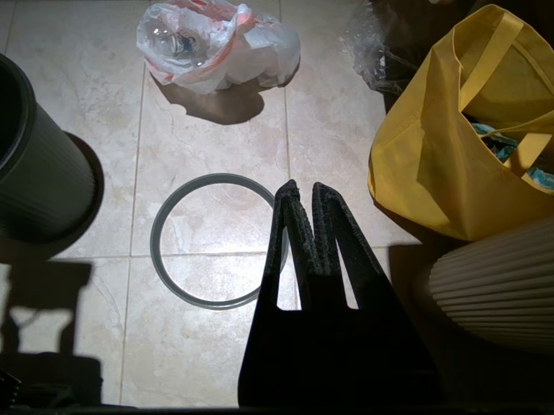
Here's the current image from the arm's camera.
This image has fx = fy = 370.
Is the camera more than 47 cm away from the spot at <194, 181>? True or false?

True.

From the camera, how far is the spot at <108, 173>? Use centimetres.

73.6 cm.

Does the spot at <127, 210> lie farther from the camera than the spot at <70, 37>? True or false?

False.

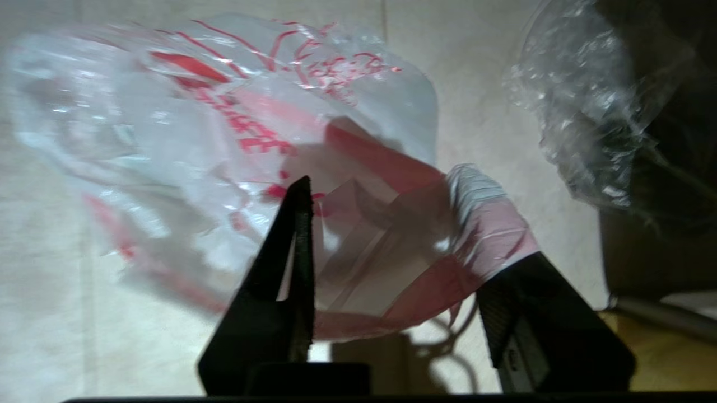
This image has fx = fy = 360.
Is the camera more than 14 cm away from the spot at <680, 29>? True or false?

True.

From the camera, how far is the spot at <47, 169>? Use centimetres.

34.3 cm.

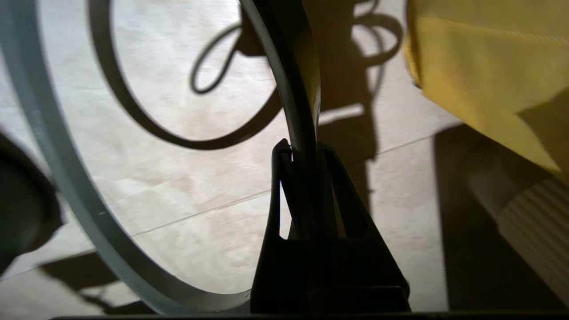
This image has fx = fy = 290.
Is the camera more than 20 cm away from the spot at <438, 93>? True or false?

True.

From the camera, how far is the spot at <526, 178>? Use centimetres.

33.4 cm.

